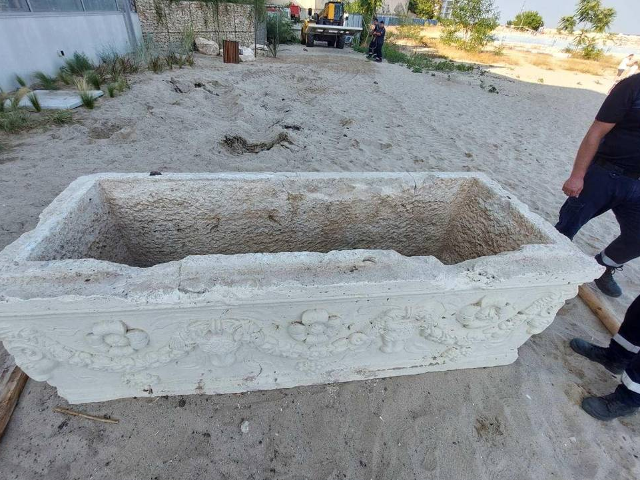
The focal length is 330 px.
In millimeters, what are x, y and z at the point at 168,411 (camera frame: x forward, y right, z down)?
(1407, -665, 743)

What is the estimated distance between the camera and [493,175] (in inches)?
161

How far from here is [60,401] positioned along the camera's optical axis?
138cm

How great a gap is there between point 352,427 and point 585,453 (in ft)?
3.22

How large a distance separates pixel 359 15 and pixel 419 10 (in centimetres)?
2156

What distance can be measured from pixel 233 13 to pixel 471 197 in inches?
428

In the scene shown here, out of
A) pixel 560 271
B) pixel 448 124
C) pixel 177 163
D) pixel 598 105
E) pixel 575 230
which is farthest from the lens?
pixel 598 105

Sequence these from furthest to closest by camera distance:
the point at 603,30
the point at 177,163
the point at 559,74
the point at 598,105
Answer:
the point at 603,30 → the point at 559,74 → the point at 598,105 → the point at 177,163

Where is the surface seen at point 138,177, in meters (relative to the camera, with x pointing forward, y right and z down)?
(1.65, -0.95, -0.33)

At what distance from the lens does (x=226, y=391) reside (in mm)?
1494

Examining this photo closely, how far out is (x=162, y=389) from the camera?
1.42m

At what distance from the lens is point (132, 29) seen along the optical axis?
7.72m

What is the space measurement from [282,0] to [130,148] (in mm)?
25419

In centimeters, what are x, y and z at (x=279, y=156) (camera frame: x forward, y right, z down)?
(375, -49, -98)

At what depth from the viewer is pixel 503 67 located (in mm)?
12614

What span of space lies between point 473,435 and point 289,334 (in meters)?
0.95

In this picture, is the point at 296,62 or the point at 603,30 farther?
the point at 603,30

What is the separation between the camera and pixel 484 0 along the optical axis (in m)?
14.3

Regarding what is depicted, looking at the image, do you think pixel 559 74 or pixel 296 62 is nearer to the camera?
pixel 296 62

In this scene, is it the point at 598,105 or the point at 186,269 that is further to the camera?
the point at 598,105

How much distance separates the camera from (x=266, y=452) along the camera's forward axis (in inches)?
53.2

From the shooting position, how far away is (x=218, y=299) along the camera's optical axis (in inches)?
42.1

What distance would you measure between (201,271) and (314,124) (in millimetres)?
4209
